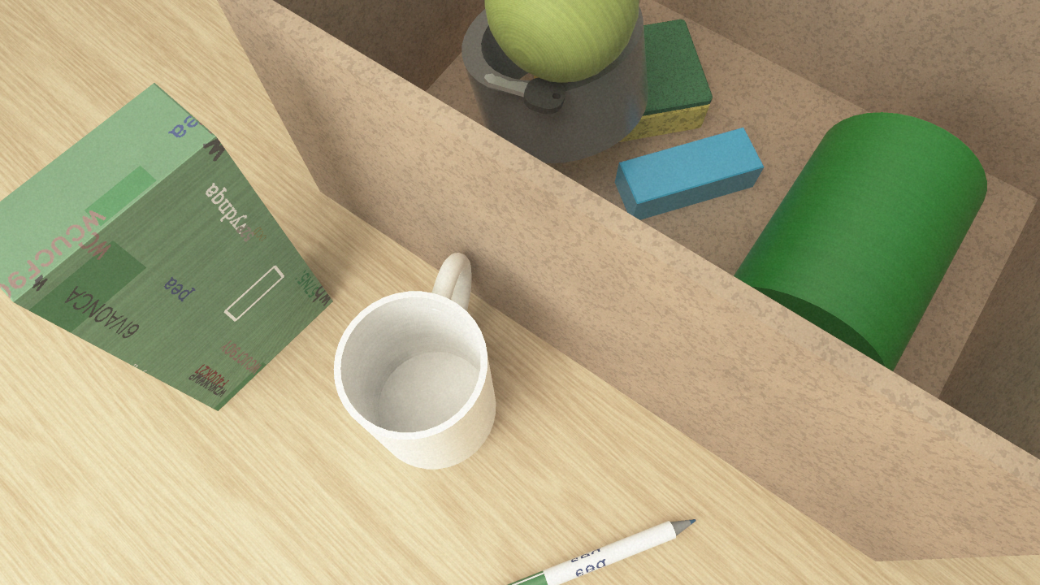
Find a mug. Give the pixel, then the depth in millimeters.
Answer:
[869, 230], 312 millimeters

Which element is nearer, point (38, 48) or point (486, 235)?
point (486, 235)

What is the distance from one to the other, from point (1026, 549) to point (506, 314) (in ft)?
0.86

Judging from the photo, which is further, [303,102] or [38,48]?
[38,48]

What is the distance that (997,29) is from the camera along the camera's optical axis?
0.37 meters

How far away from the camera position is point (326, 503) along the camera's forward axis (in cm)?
38.1

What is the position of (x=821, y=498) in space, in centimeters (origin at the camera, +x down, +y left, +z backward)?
(9.8, -14.4, -34.0)

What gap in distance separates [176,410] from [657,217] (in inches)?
11.91

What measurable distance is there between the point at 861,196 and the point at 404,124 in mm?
204

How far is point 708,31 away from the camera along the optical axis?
1.615ft

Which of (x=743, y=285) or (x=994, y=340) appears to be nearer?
(x=743, y=285)

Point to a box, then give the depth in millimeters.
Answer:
[158, 253], 280 millimeters

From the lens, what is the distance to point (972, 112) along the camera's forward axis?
1.381 feet

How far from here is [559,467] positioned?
387 mm

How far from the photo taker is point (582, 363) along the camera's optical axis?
1.321ft

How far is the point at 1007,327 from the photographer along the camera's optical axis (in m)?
0.37

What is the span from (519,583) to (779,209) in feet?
0.74

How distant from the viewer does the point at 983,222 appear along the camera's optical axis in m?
0.44

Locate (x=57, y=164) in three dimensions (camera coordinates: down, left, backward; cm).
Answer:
(-4.7, 16.8, -25.9)
